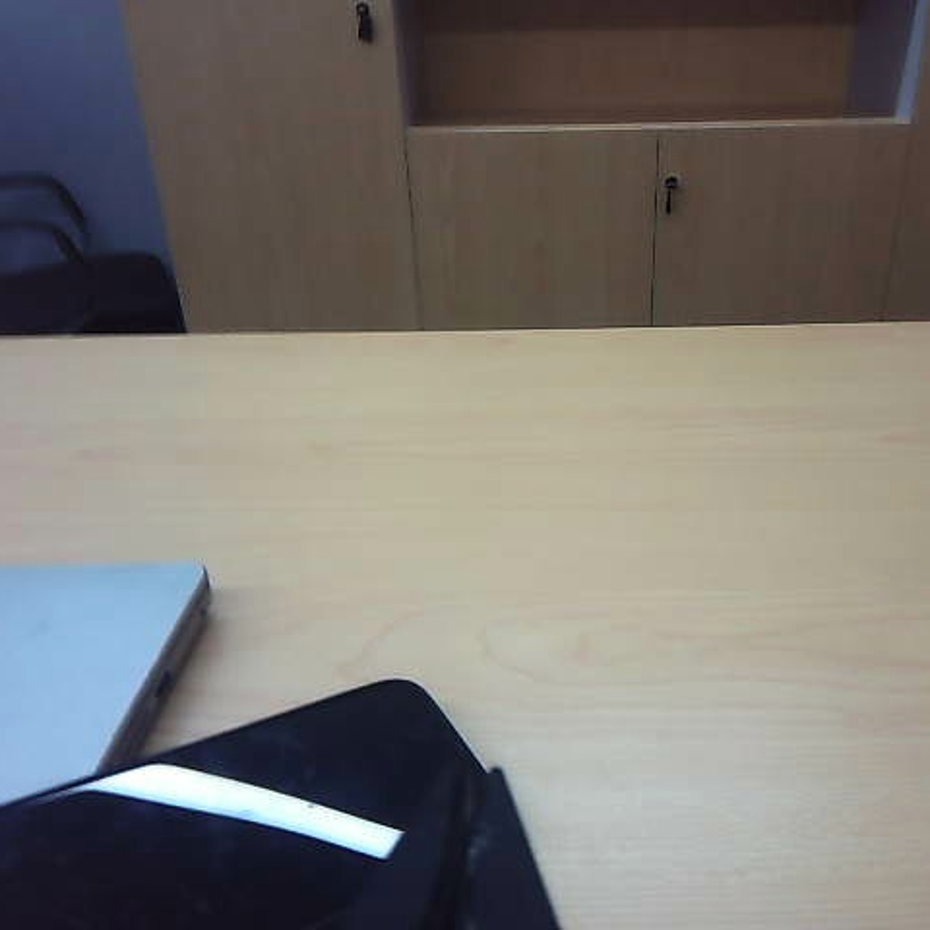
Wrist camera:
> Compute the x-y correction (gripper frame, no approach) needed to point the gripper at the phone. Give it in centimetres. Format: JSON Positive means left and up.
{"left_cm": 8, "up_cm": -15}
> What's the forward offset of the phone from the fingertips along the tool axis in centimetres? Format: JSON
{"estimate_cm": 11}
